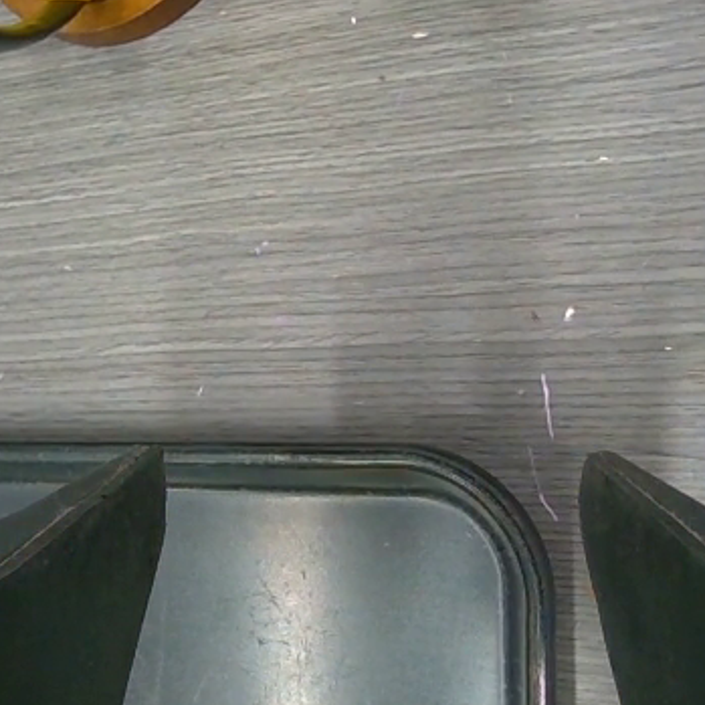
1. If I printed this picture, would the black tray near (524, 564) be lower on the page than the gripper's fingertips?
Yes.
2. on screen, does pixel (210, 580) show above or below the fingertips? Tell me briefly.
Pixel (210, 580) appears below the fingertips in the image.
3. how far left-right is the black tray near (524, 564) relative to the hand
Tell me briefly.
That's 3.8 cm to the right.
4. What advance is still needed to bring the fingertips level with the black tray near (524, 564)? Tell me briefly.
Approximately 0.8 cm.
